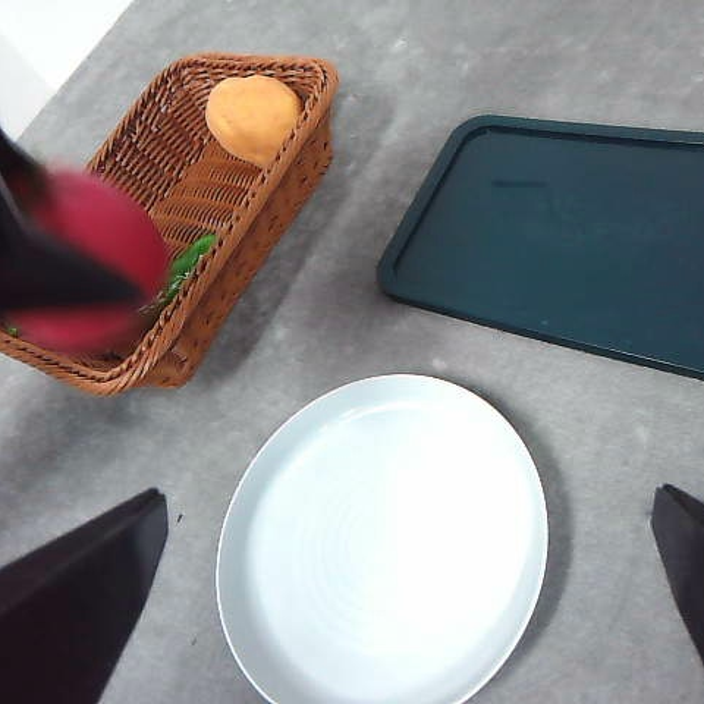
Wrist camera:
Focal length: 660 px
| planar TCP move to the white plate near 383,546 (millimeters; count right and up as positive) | [-14, -154] |
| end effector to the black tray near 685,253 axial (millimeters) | 269 |
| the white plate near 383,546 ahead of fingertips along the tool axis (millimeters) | 188 |
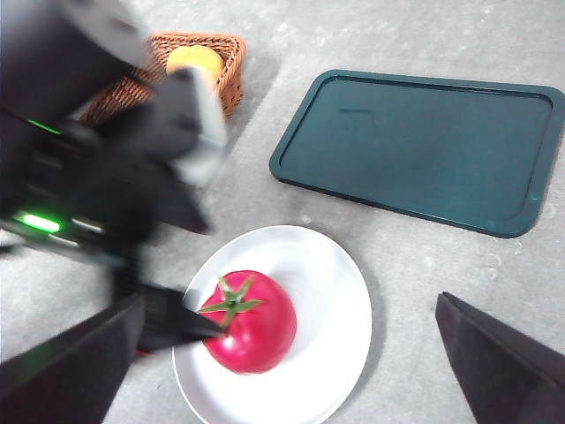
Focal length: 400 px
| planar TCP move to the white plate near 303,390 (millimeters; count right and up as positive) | [+10, -179] |
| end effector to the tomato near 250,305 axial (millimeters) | 149 |
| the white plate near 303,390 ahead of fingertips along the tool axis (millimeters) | 143 |
